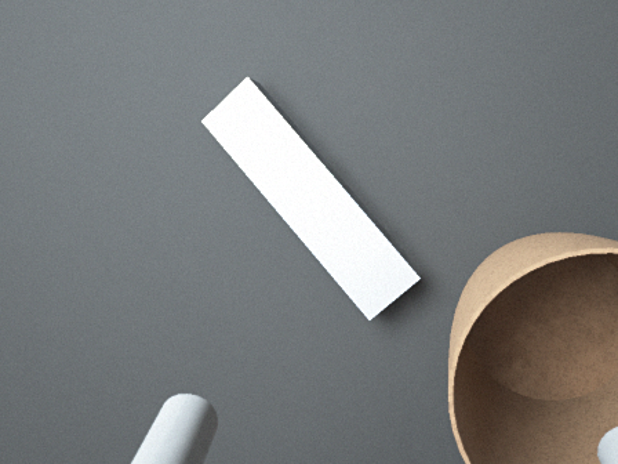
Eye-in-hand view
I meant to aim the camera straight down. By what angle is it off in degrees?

16°

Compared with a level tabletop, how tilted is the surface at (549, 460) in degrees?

87°

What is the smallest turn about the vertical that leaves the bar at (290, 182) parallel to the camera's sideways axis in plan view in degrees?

48°

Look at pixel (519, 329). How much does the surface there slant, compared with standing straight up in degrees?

90°

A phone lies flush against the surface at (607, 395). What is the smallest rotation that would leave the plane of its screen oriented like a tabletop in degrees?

80°

